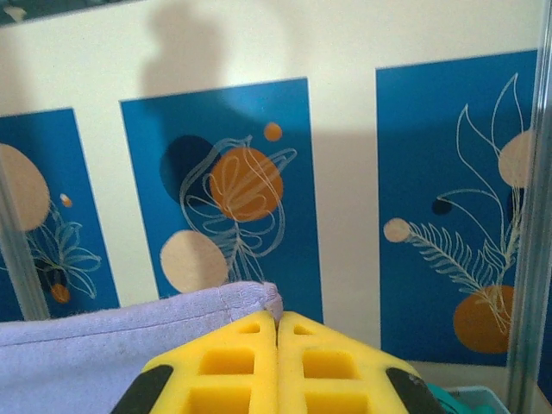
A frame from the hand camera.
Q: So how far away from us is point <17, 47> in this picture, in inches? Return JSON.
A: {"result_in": 29.5}
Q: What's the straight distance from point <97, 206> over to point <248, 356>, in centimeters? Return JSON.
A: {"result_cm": 86.5}
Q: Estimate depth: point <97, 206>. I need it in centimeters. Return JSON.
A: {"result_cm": 82.3}
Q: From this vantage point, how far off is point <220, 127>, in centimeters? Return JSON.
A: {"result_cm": 69.8}
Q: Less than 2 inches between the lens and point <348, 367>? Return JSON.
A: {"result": false}
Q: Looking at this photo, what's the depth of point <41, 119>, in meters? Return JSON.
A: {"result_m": 0.789}
